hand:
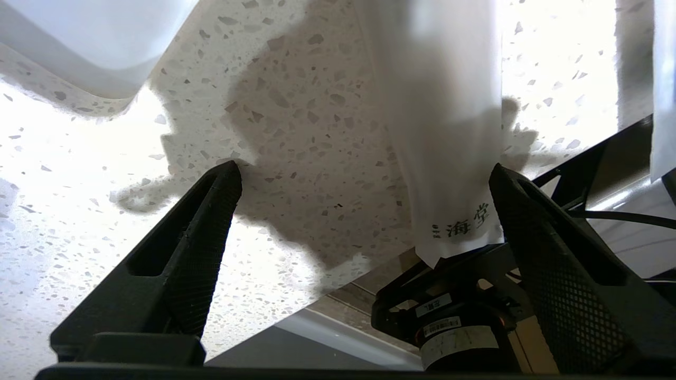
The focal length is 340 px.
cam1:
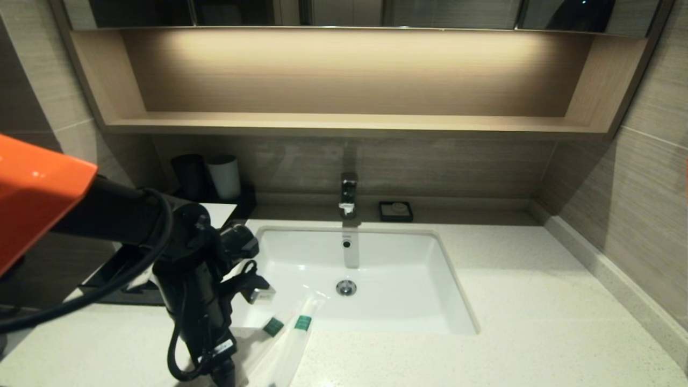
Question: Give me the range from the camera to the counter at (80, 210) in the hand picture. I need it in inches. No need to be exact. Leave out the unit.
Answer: 5

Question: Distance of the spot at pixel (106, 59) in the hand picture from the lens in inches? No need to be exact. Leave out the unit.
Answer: 4

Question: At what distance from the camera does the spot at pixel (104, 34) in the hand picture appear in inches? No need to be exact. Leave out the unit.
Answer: 4

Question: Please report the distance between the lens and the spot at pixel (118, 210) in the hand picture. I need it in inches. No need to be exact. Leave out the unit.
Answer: 6

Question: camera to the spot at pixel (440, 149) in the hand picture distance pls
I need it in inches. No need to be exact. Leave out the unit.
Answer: 4

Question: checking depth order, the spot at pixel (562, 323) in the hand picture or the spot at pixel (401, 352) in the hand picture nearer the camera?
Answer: spot at pixel (562, 323) in the hand picture

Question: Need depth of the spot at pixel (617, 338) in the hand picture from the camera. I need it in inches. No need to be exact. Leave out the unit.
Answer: 3

